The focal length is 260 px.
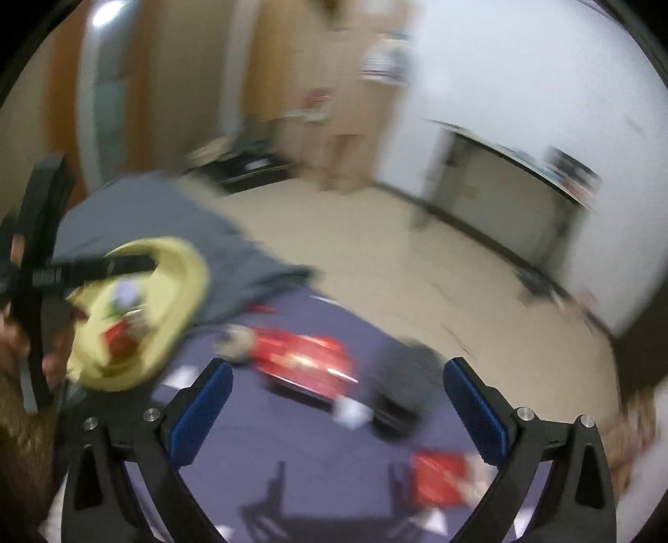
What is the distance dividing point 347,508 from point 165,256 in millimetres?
492

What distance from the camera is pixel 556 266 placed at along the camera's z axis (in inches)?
59.56

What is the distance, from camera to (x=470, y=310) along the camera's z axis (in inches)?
54.48

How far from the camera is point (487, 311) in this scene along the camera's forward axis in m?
1.40

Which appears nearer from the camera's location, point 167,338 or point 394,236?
point 167,338

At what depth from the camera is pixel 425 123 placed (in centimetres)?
161.9

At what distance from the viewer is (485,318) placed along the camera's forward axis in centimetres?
135.6

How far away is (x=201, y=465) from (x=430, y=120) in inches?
86.23

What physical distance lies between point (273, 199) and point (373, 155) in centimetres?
85.6

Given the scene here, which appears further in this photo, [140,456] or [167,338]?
[167,338]

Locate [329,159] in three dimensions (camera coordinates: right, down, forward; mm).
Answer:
(-32, -942, 1760)

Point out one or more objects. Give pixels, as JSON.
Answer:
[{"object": "tray", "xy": [183, 284]}, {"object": "pack", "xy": [121, 338]}, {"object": "plush", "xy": [125, 292]}]

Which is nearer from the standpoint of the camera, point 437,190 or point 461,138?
point 461,138

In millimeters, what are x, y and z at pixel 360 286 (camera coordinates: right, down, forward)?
(141, -11, 1358)

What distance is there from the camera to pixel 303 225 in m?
1.63

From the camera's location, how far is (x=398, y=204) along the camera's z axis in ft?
6.67

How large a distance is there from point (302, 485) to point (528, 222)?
212.5 centimetres

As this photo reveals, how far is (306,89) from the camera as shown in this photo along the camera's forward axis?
5.085 feet
